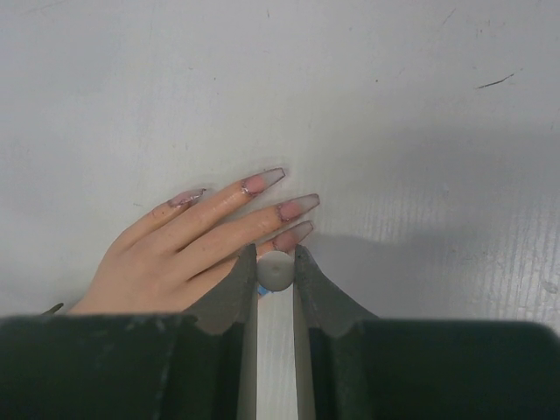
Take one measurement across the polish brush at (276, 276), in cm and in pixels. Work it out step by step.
Physical size ≈ 1.5 cm
Endpoints: (276, 251), (276, 291)
Size in the image = 291 − 251 = 40 px
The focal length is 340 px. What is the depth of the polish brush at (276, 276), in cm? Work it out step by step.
Depth = focal length × physical size ÷ size in the image = 340 × 1.5 ÷ 40 = 12.8 cm
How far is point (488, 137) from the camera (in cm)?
15.0
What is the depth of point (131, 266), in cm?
20.8
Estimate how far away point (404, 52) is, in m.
0.168
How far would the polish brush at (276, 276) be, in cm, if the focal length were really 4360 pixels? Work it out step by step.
Depth = focal length × physical size ÷ size in the image = 4360 × 1.5 ÷ 40 = 163.5 cm
